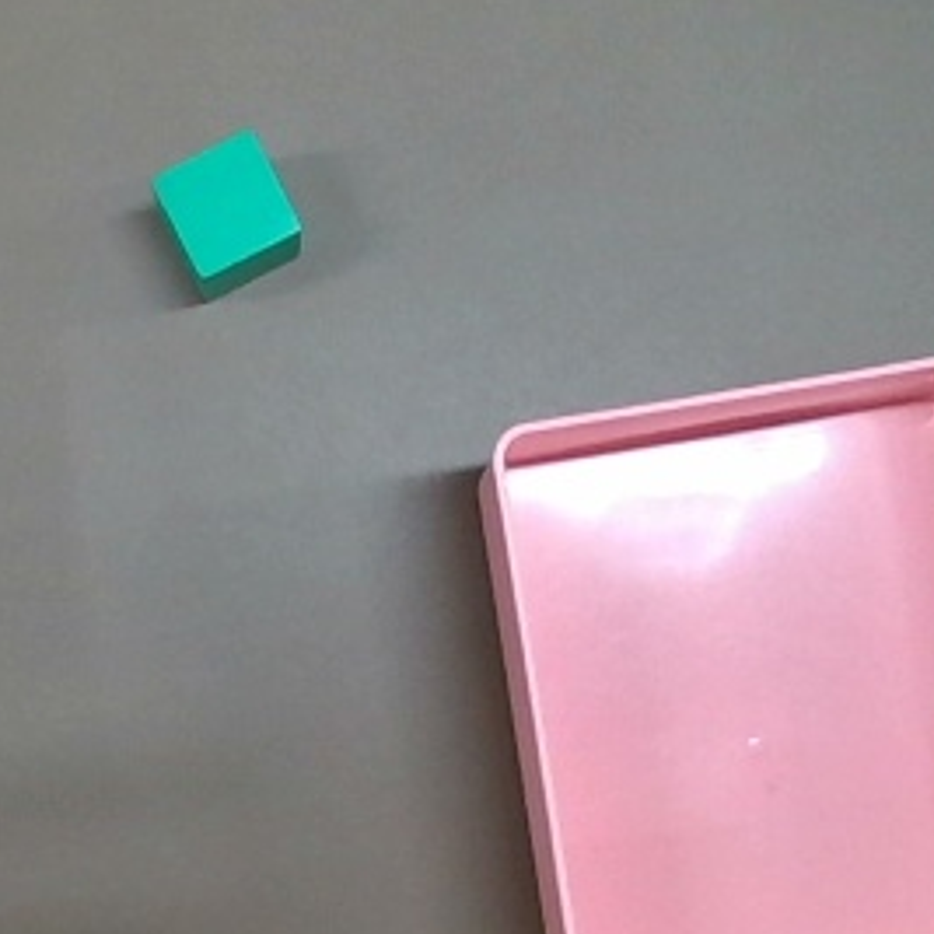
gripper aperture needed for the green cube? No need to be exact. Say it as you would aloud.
Forty-eight millimetres
